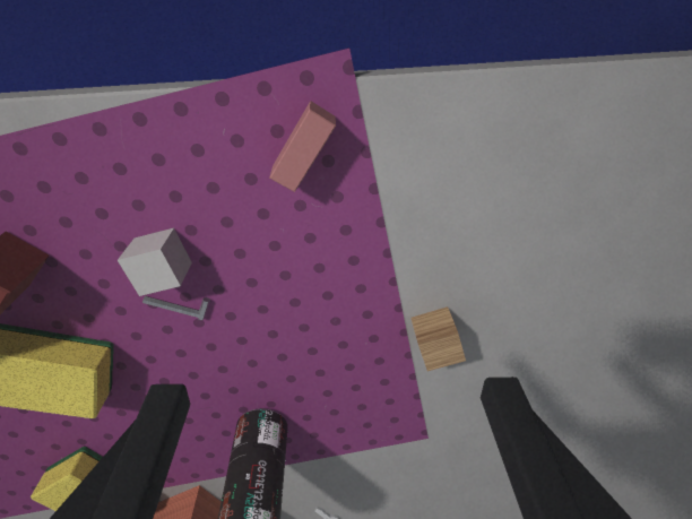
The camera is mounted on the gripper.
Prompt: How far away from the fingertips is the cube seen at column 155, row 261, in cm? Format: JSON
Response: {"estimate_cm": 25.1}

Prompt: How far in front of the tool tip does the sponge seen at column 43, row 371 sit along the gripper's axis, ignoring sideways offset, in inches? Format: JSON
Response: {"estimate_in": 7.4}

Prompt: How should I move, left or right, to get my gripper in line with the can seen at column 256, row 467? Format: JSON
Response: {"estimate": "left"}

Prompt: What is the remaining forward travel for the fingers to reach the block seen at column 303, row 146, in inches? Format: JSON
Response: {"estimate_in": 8.1}

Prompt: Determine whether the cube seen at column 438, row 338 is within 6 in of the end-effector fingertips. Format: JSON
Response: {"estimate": false}

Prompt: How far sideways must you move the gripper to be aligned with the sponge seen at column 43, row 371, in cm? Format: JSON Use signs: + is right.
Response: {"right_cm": -24.3}

